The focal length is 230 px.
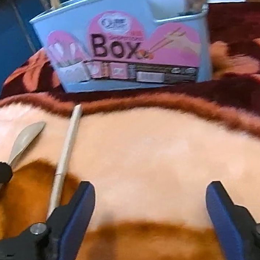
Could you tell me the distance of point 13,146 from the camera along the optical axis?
0.23m

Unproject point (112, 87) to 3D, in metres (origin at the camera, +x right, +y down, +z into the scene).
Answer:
(-0.020, -0.047, 0.248)

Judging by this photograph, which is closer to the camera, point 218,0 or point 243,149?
point 243,149

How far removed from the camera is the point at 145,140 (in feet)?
0.57

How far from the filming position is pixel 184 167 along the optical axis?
0.15m

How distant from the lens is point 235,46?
0.24m

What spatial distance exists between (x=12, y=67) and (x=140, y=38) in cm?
68.0

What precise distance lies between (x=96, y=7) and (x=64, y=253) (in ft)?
0.64

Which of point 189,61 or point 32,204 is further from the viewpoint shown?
point 189,61

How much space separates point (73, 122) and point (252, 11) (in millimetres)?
369

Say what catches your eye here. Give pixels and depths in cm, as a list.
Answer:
- blue utensil box [125,50]: 20.9 cm

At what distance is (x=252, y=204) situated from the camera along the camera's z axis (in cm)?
11.1

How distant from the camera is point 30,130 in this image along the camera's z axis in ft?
0.78

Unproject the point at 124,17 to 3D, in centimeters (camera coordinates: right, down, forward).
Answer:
(-0.6, -10.1, 18.5)

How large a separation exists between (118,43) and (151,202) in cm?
15.0

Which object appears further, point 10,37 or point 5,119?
point 10,37

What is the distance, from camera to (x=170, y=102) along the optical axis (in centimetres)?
19.9

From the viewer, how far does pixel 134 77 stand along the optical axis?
0.23 metres
